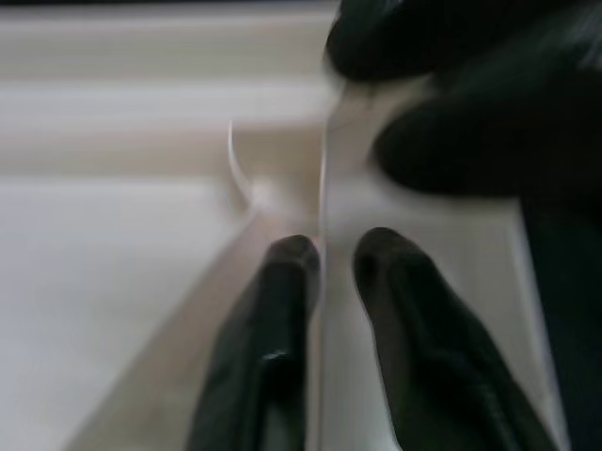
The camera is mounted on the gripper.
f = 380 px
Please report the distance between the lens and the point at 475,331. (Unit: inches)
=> ~2.5 in
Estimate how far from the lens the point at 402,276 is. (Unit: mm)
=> ~73 mm
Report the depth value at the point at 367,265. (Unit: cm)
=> ~8.2 cm
